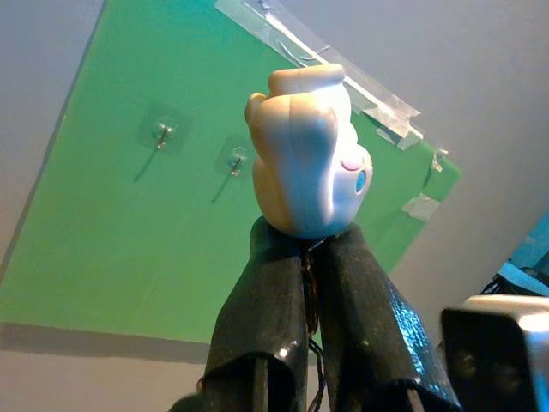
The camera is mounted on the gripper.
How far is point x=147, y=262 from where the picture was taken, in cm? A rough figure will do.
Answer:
approx. 45 centimeters
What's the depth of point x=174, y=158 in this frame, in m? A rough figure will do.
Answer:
approx. 0.39 meters
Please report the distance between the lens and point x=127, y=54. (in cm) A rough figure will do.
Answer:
approx. 32 centimeters
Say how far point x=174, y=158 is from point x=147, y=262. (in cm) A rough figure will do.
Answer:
approx. 15 centimeters
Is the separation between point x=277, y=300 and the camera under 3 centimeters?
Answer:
nope
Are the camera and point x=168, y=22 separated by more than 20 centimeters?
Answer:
yep
